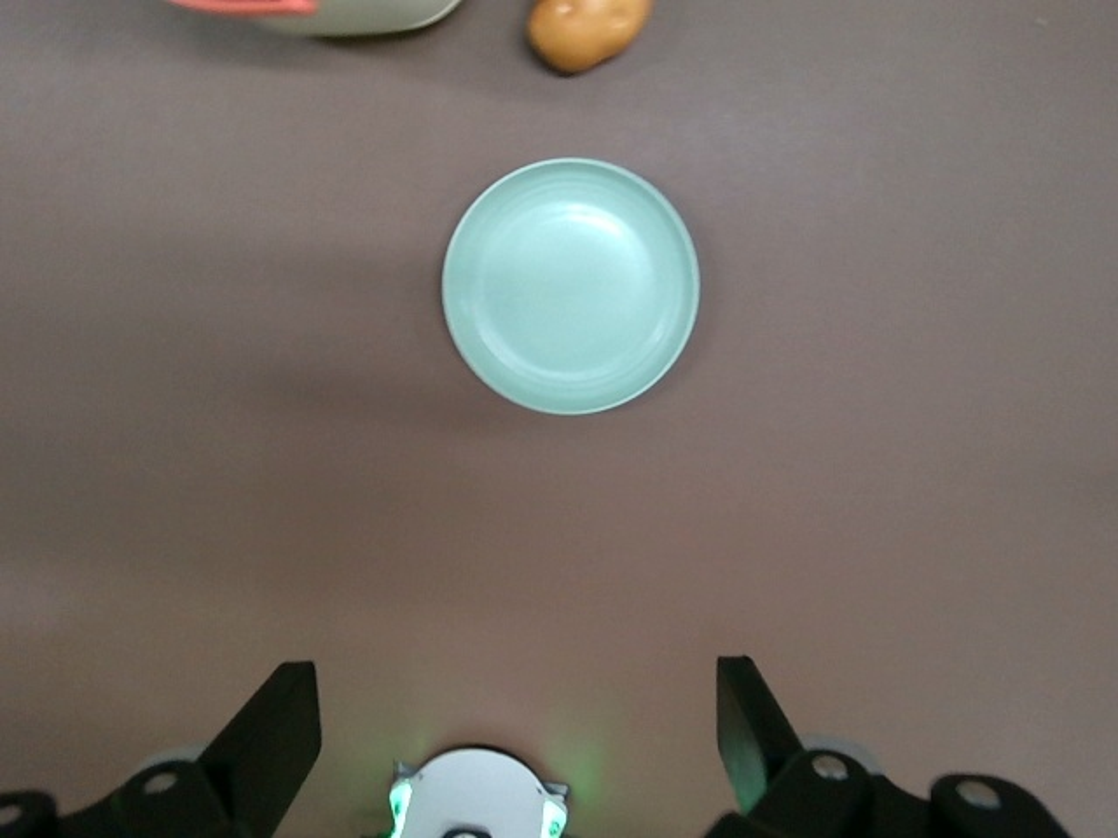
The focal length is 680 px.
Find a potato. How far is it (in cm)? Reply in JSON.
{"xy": [577, 35], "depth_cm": 44.6}
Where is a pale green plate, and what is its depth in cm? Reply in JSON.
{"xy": [572, 266], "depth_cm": 52.8}
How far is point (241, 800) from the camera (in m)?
0.11
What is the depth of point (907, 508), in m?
0.60
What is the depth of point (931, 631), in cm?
63.8
